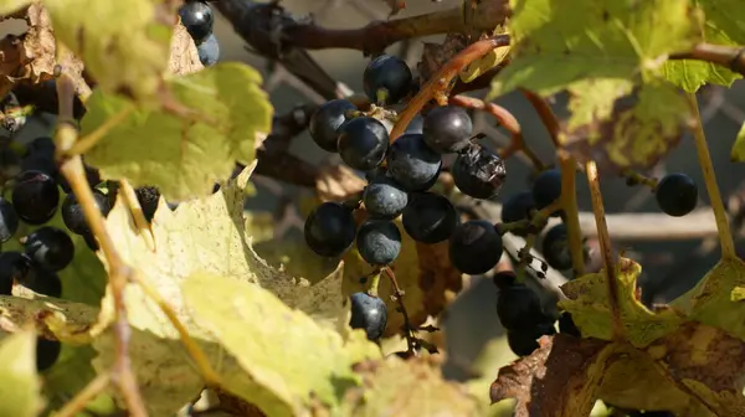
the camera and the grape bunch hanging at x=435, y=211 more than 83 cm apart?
Nope

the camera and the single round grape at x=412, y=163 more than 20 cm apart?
Yep

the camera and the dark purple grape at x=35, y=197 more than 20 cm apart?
Yep

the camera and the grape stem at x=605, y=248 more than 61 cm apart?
Nope

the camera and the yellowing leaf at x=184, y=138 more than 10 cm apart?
Yep

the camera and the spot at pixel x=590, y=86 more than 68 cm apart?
Nope

